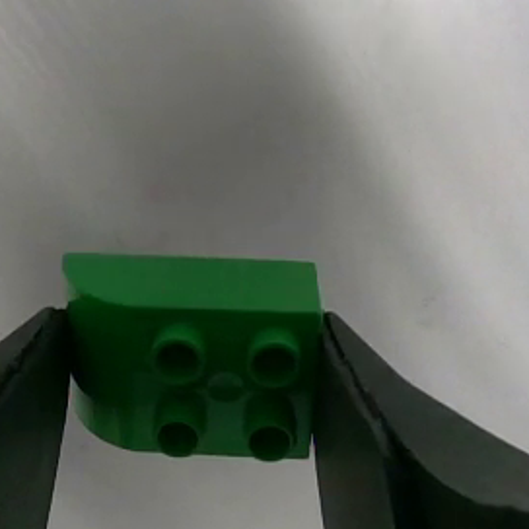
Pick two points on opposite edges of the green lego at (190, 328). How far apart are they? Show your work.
Physical size ≈ 3.5 cm
Edges: (186, 455), (193, 258)
Size in pixels = sqrt((193 - 186)^2 + (455 - 258)^2) = 197 px
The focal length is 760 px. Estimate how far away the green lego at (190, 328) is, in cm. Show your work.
Distance from the camera = focal length * physical size / size in pixels = 760 * 3.5 / 197 = 13.5 cm
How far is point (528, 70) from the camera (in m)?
0.173
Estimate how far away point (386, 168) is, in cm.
18.3
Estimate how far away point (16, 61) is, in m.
0.174
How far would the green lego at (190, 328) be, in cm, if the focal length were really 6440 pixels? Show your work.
Distance from the camera = focal length * physical size / size in pixels = 6440 * 3.5 / 197 = 114.4 cm
